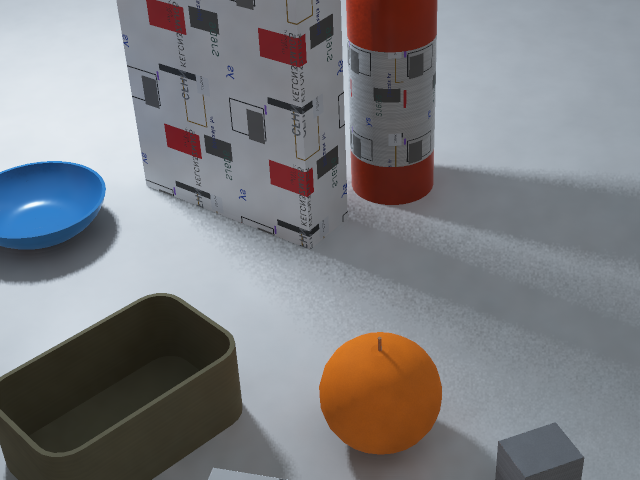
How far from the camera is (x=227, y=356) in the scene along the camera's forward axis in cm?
70.9

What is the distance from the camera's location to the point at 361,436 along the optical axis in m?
0.677

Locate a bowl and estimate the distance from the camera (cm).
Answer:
[47,203], 97.6 cm

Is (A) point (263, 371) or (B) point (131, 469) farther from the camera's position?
(A) point (263, 371)

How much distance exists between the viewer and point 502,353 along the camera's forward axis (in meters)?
0.790

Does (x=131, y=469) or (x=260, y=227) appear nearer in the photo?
(x=131, y=469)

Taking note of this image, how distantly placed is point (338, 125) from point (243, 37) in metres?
0.111

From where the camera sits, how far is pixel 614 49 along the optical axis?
3.921 feet

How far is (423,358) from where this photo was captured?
69.1 cm

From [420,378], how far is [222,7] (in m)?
0.336

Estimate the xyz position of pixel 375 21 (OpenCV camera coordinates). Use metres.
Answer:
(0.045, -0.176, 0.859)

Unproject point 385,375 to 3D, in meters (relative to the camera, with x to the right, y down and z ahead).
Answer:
(0.041, 0.086, 0.672)

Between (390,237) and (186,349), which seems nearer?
(186,349)

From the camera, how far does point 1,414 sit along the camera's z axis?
67.3 centimetres

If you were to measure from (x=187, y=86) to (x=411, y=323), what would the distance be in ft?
0.905

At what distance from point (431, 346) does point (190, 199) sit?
0.290m

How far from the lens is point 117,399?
763 mm

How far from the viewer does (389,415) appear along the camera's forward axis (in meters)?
0.668
